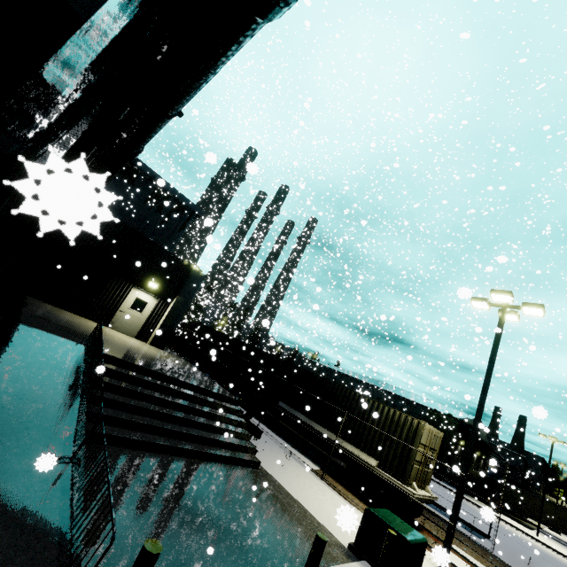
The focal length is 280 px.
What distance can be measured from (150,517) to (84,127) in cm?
1117

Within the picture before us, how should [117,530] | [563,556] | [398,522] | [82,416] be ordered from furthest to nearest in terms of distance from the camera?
[563,556] > [398,522] > [82,416] > [117,530]

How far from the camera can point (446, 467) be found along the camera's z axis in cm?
3622

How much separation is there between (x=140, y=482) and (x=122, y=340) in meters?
8.22

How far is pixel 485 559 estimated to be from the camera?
1235 cm

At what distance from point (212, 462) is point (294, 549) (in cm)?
347

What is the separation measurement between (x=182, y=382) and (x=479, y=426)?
30.6 ft

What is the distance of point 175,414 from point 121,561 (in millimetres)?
5224

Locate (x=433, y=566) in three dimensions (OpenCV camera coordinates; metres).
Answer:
(4.87, 9.17, 9.19)

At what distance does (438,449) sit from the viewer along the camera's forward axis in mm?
13547

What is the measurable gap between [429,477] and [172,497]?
484 inches

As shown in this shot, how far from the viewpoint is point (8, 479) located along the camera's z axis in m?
4.07

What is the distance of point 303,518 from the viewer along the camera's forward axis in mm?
8195

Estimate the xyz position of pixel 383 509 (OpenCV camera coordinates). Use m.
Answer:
(3.01, 6.83, 8.55)

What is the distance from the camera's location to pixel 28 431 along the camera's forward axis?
194 inches

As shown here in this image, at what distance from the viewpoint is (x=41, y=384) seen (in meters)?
6.10

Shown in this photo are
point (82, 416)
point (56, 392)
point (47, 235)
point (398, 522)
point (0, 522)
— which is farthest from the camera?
point (47, 235)

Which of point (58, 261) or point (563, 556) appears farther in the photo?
point (563, 556)

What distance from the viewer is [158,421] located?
28.3 ft

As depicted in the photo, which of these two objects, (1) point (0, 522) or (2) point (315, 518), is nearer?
(1) point (0, 522)

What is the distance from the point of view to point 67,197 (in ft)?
1.68

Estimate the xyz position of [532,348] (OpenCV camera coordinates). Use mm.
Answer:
(7430, 1947, 8477)

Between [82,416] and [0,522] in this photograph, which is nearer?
[0,522]
